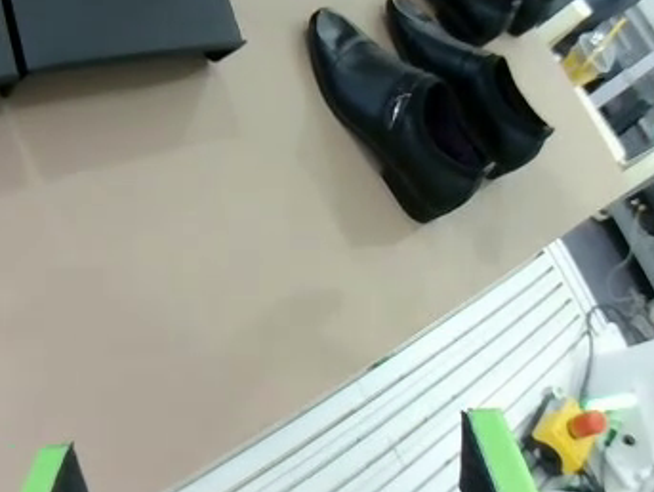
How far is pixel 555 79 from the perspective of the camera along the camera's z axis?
3.548 feet

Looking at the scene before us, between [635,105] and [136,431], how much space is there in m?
2.666

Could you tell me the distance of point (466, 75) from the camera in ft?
2.656

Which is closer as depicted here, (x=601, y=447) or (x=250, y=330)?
(x=250, y=330)

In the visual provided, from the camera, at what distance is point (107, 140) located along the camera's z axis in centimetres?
57.1

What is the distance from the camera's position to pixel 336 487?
0.721m

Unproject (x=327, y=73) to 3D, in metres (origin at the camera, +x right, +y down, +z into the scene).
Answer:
(0.002, -0.188, 0.740)

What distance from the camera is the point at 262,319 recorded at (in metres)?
0.589

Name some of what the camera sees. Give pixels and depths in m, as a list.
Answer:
- shoes (393, 111): 0.702 m

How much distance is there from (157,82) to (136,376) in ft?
0.921

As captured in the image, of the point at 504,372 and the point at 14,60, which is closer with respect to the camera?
the point at 14,60

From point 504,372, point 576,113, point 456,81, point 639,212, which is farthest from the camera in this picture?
point 639,212

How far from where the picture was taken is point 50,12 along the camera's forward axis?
19.74 inches

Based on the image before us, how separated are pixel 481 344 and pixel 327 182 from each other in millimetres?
372

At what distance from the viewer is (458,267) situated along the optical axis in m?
0.756

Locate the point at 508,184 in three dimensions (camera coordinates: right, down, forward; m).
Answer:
(0.235, -0.080, 0.876)

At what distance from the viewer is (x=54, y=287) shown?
1.625 ft

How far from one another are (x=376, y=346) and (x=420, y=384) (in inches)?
8.64
